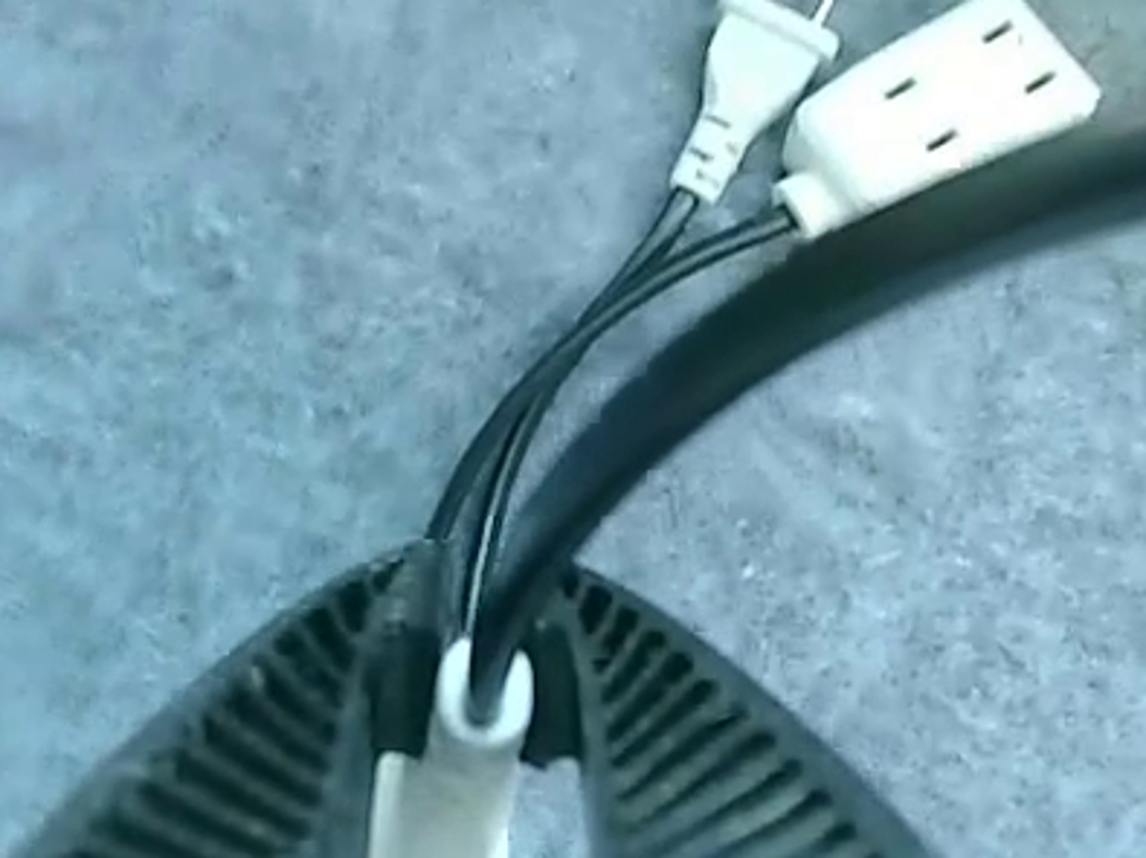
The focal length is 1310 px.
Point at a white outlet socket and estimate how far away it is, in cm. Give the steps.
Location: (938, 102)
Opposite edges: (785, 163), (1059, 45)
Span in the image = √((1059 − 785)² + (163 − 45)²) = 298 px
Physical span ≈ 5.2 cm
Distance from the camera = focal length × physical span / span in the image = 1310 × 5.2 / 298 = 22.9 cm
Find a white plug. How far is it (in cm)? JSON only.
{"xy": [445, 786], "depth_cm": 12.0}
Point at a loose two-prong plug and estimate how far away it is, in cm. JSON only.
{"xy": [767, 53], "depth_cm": 24.2}
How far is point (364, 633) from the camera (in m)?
0.112
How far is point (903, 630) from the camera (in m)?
0.221
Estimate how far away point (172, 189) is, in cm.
24.0
